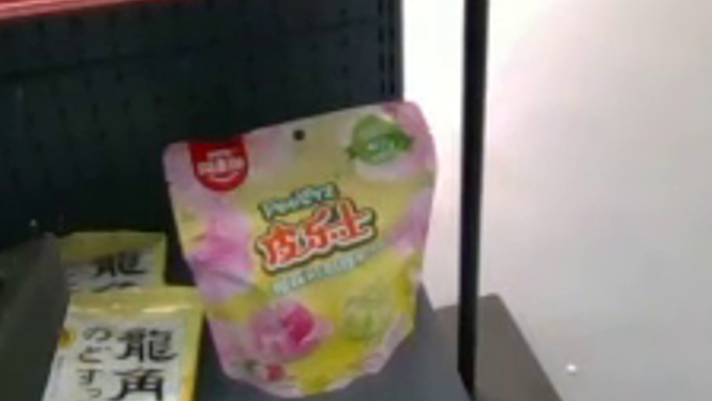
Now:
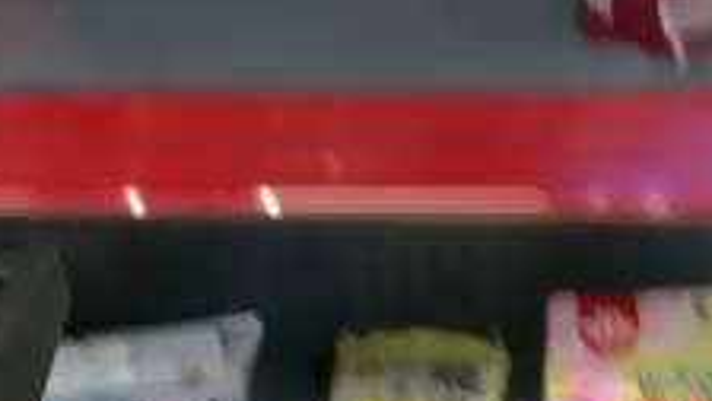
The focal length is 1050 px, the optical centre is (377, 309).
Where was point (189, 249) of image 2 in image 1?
out of view
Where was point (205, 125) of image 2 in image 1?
out of view
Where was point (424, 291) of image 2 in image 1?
[73, 191]
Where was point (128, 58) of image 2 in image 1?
out of view
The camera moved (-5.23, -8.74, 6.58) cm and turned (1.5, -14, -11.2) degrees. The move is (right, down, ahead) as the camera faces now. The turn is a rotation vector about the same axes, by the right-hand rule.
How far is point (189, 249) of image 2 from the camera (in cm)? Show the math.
In image 1: out of view, so can't triangulate
Depth ≈ 84.8 cm
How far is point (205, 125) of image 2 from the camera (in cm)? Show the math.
In image 1: out of view, so can't triangulate
Depth ≈ 38.2 cm
